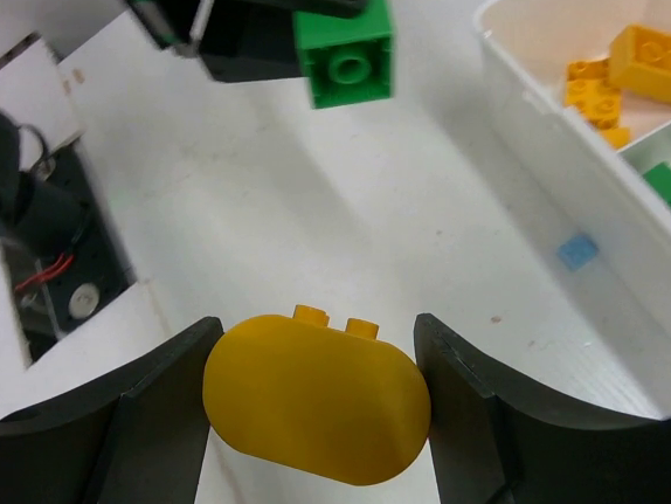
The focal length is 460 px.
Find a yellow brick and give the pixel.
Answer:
[316, 401]

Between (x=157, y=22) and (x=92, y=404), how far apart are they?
0.542ft

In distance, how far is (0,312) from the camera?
425 millimetres

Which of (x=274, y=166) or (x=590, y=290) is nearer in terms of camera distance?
(x=590, y=290)

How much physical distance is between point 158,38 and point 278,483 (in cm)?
26.1

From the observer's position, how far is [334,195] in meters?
0.356

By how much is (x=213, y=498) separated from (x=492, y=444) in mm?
280

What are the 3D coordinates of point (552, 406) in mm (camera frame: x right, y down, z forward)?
(35, 25, 74)

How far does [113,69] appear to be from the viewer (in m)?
0.509

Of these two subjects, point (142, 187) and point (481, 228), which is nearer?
point (481, 228)

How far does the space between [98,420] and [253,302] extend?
27.5 cm

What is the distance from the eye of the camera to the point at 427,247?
0.318 metres

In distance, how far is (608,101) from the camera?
0.287 m

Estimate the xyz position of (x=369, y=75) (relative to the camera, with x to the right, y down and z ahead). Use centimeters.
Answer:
(1.3, -6.5, 17.2)

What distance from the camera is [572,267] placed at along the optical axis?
10.91 inches

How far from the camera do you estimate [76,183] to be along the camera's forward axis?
45.1 cm

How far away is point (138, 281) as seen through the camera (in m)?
0.389

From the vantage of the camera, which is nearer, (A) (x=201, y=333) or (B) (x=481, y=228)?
(A) (x=201, y=333)
